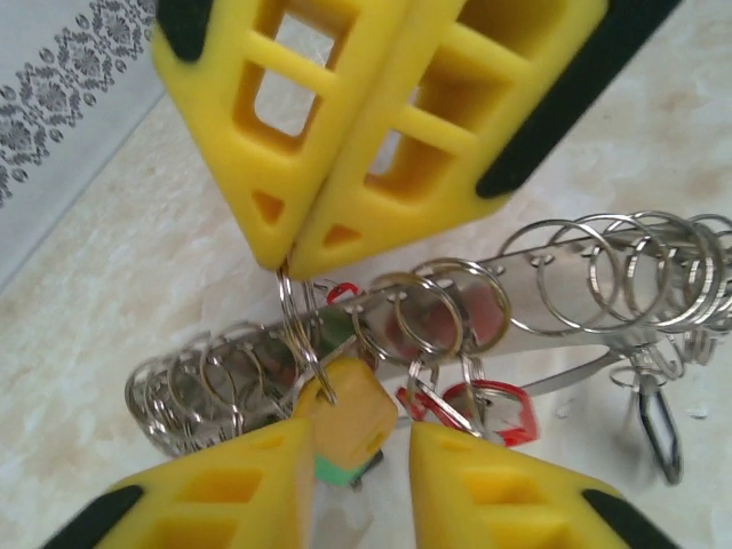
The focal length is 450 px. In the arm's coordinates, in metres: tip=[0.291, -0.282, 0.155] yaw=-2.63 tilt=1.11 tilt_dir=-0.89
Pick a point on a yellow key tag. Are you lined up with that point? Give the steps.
Yellow key tag: at (344, 413)
Spot straight below the gripper: (463, 529)
Offset right in the picture ≈ -0.008 m
Offset up in the picture ≈ 0.010 m
Picture right, in the arm's axes = (cos(yaw), sin(yaw)) = (cos(-2.63), sin(-2.63)) = (-0.872, -0.490)
Picture up, in the arm's axes = (-sin(yaw), cos(yaw)) = (0.490, -0.872)
Move = offset right × picture right + offset up × picture up = -0.008 × (-0.872, -0.490) + 0.010 × (0.490, -0.872) = (0.012, -0.005) m
Goal = tip + move = (0.291, -0.282) + (0.012, -0.005) = (0.303, -0.287) m
Distance to move = √(0.012² + (-0.005)²) = 0.013 m
Lined up (within 0.02 m)? 0.013 < 0.02, so yes
